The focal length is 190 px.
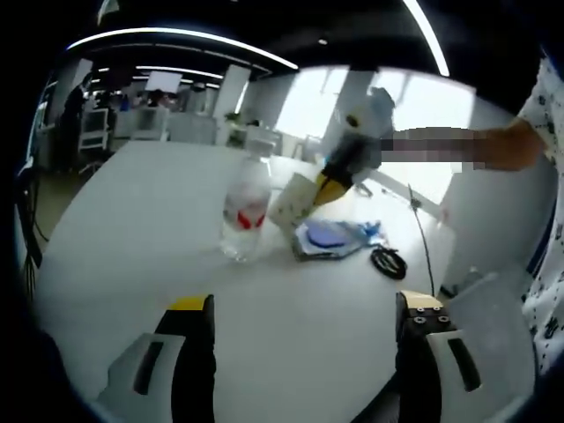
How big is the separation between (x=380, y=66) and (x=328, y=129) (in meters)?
1.616

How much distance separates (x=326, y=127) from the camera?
3237mm

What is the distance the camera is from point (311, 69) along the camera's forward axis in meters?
3.354

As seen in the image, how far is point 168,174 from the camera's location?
44.7 cm

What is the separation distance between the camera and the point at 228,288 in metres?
0.221

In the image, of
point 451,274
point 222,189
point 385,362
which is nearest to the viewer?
point 385,362

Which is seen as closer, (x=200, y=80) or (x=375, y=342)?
(x=375, y=342)

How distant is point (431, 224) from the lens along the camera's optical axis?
1.150m

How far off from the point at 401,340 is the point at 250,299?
7.68 inches

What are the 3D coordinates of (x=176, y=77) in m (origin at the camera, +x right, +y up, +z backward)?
(-2.019, 2.269, -1.923)

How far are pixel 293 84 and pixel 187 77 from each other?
3.178 meters

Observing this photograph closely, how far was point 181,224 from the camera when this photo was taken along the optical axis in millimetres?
294

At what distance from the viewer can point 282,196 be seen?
0.920 feet

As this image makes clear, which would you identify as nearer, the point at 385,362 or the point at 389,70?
the point at 385,362

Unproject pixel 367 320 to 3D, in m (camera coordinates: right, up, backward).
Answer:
(0.105, -0.160, -0.242)

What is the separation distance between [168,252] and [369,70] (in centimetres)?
368.6

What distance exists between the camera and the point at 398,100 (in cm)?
216.1

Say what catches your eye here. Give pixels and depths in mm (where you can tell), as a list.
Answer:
- white table (131, 238)
- cup (293, 199): 273 mm
- coiled black cable (388, 263)
- flat blue-and-white packet (328, 238): 412 mm
- clear plastic water bottle (244, 211)
